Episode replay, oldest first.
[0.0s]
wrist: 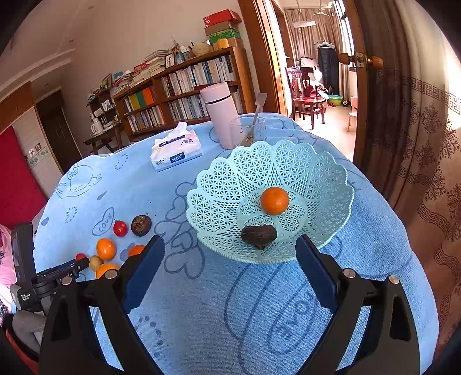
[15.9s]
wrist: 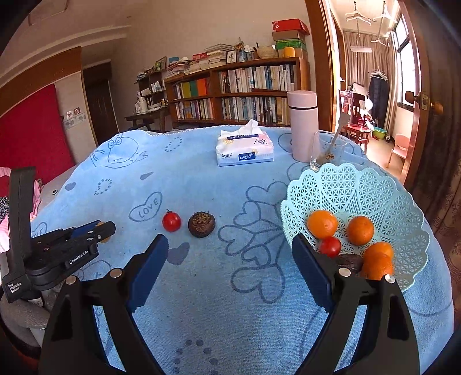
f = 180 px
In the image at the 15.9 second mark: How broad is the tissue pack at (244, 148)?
About 12.2 cm.
